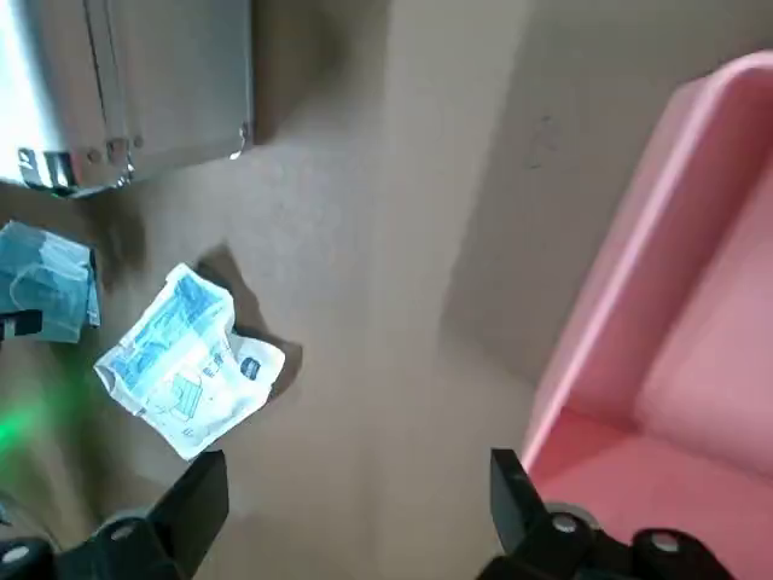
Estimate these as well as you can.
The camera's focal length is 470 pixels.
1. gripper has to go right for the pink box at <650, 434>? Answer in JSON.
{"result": true}
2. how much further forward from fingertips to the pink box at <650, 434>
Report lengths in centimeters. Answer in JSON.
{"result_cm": 16.5}
